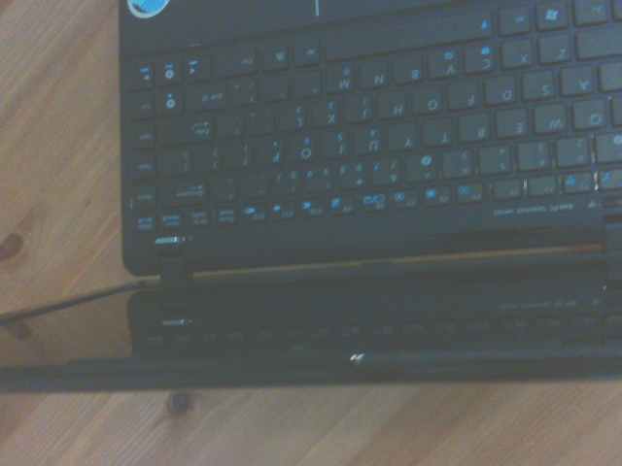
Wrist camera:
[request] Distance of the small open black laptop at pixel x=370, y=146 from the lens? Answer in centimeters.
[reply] 31.2cm
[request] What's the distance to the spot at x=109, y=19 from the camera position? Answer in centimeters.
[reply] 37.8cm
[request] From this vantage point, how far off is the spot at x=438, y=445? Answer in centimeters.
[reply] 32.6cm
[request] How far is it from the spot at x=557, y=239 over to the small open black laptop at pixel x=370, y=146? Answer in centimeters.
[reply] 10.4cm
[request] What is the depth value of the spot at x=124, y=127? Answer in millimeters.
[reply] 347mm
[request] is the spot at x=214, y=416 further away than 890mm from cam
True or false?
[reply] False
